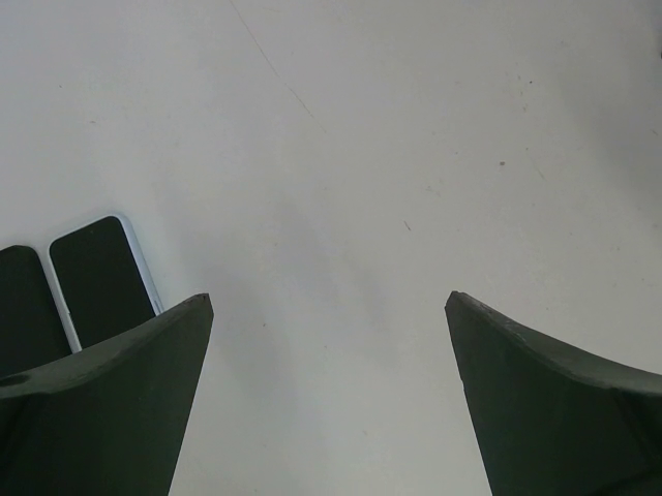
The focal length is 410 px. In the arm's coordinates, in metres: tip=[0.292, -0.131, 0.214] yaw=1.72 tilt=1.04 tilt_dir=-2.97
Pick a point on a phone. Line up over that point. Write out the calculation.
Phone: at (104, 284)
Spot straight below the gripper: (340, 309)
Error right in the image ≈ -0.206 m
Error up in the image ≈ 0.022 m
Image right, in the arm's axes = (cos(yaw), sin(yaw)) = (cos(1.72), sin(1.72)) = (-0.149, 0.989)
Image up, in the arm's axes = (-sin(yaw), cos(yaw)) = (-0.989, -0.149)
Move = error right · image right + error up · image up = -0.206 · (-0.149, 0.989) + 0.022 · (-0.989, -0.149) = (0.009, -0.207) m
Goal = tip + move = (0.292, -0.131) + (0.009, -0.207) = (0.301, -0.338) m
Length of the move = √(0.009² + (-0.207)²) = 0.207 m
Already lined up (within 0.02 m)? 0.207 ≥ 0.02, so no
